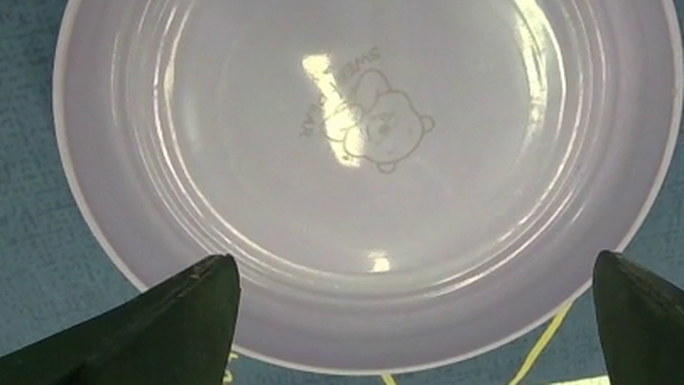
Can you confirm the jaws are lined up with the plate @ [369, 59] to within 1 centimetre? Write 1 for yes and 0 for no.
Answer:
0
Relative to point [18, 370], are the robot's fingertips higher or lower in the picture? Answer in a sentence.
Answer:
In the picture, the robot's fingertips appear higher than point [18, 370].
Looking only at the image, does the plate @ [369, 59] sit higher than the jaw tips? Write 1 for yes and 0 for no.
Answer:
1.
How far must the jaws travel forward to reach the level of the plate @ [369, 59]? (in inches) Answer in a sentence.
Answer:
For the fingertips to be even with the plate @ [369, 59], the arm must advance 3.7 inches.
